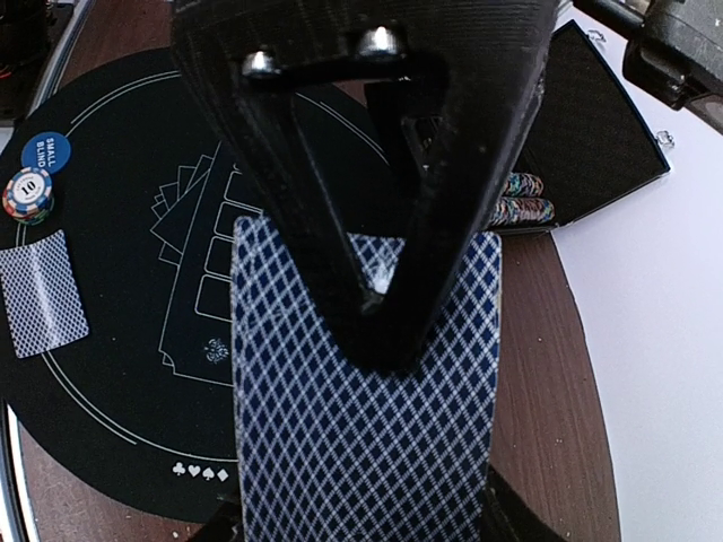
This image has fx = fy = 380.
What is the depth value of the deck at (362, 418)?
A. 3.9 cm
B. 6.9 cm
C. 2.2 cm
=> B.
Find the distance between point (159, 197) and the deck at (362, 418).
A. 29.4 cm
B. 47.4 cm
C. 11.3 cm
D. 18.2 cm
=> A.
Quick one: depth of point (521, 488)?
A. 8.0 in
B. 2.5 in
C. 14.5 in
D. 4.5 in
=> C.
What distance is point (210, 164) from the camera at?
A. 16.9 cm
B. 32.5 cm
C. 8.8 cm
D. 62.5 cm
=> B.
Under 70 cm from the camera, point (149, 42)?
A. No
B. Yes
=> B.
